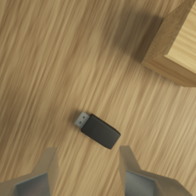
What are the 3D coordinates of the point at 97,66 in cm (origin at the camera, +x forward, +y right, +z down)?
(15.9, 0.0, -3.2)

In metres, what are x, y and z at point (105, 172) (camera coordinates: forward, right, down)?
(0.169, 0.008, 0.079)

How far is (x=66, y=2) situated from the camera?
15.1cm

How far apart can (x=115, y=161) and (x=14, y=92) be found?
0.123m

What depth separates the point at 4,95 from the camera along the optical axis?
0.155 metres

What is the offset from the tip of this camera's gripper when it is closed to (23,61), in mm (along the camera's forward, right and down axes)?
(36, -64, -79)

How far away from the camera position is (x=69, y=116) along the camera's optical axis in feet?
0.529

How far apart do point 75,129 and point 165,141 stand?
0.315 feet

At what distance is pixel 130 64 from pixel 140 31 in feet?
0.111

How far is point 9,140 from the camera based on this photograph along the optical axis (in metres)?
0.159

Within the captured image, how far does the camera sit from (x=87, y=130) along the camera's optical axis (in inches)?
6.05

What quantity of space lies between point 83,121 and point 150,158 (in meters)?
0.083

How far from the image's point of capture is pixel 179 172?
175mm

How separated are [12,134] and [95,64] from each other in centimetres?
10.6

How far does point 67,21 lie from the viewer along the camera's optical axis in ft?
0.502

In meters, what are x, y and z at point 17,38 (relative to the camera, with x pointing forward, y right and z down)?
(0.151, -0.075, -0.055)

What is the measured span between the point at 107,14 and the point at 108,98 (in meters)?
0.082

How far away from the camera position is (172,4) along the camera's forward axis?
158 mm

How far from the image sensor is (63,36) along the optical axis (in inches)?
6.06
